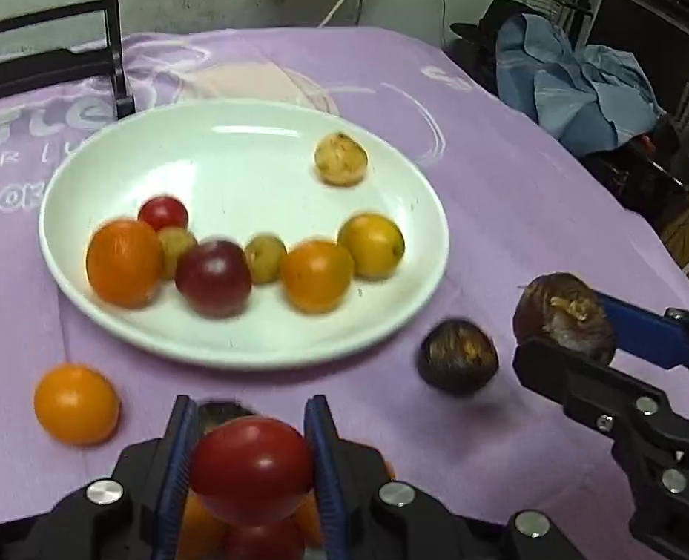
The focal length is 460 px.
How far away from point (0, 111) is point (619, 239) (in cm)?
61.8

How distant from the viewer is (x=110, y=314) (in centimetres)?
20.2

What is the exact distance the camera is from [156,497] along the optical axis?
70 mm

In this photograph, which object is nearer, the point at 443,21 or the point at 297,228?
the point at 297,228

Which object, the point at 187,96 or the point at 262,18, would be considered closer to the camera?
the point at 187,96

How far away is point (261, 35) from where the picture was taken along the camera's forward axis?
0.514m

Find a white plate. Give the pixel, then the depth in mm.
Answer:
(248, 153), 340 mm

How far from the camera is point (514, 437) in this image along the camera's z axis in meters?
0.227

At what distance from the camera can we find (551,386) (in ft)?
0.439

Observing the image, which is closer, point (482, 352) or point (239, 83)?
point (482, 352)

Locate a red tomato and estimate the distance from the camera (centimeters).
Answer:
(252, 474), 9.2 centimeters

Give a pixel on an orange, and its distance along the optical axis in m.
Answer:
[76, 403], 0.158 m

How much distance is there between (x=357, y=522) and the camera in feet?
0.236

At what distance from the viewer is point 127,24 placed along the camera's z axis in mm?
841

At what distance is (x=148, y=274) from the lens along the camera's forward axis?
0.209m

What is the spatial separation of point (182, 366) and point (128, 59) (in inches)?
16.29

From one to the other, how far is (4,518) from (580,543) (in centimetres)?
28.0

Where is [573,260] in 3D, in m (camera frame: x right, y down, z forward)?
(0.188, -0.016, 0.337)

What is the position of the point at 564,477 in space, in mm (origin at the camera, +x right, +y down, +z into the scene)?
(126, 104, 214)

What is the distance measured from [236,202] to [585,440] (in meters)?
0.273
